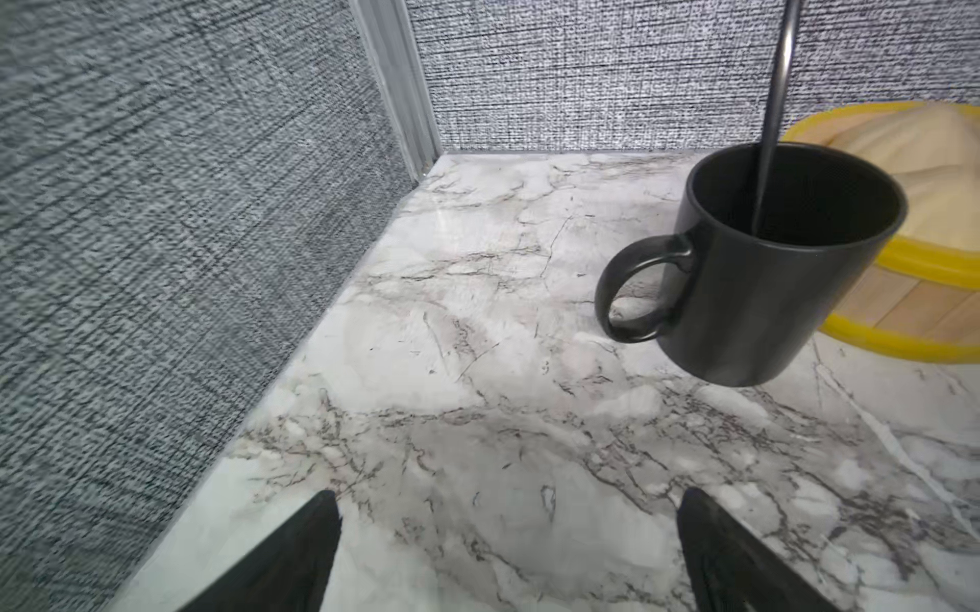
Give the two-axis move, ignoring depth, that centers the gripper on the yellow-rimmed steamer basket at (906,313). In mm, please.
I'd say 209 millimetres to the right and 8 millimetres up.
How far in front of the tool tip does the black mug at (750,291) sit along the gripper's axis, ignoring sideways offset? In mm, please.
Approx. 74 millimetres.
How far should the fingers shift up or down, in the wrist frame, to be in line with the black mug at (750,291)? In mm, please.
You need 28 millimetres up.
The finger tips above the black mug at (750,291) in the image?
No.
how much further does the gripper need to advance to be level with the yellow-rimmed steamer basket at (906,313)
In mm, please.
94 millimetres.
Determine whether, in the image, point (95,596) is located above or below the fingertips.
In the image, point (95,596) is below the fingertips.
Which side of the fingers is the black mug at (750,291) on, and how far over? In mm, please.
Just about 108 millimetres to the right.
